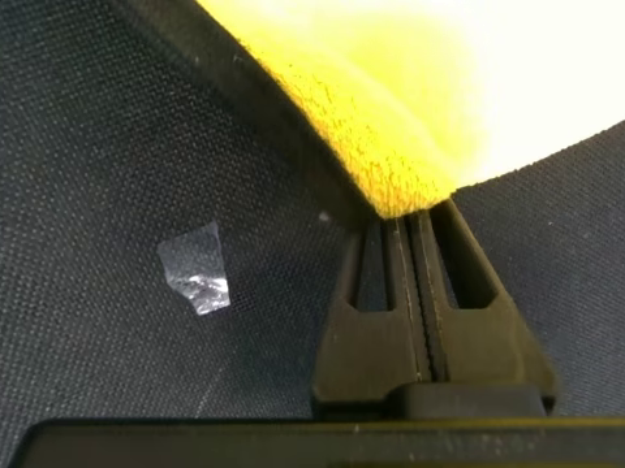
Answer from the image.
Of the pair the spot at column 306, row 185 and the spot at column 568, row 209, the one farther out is the spot at column 568, row 209.
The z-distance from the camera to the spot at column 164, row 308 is 4.7 inches.
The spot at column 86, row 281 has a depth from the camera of 4.4 inches.
